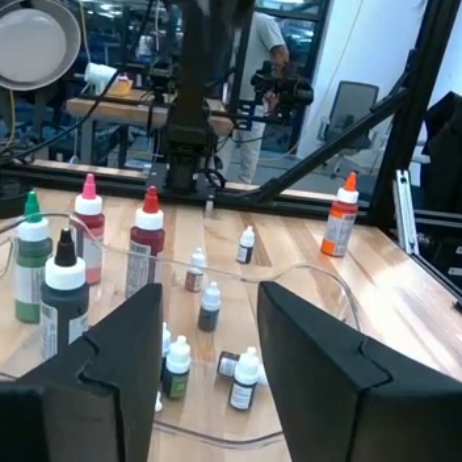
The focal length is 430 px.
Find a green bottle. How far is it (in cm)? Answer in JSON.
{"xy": [33, 231], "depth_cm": 36.5}
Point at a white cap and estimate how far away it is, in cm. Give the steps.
Location: (179, 358)
Endpoints: (179, 336), (179, 373)
Size in the image = 373 - 336 = 37 px
Real size ≈ 2.7 cm
Depth = focal length × real size / size in the image = 430 × 2.7 / 37 = 31.4 cm
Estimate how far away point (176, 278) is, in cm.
51.0
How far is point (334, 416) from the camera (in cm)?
6.7
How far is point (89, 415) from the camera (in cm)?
4.6
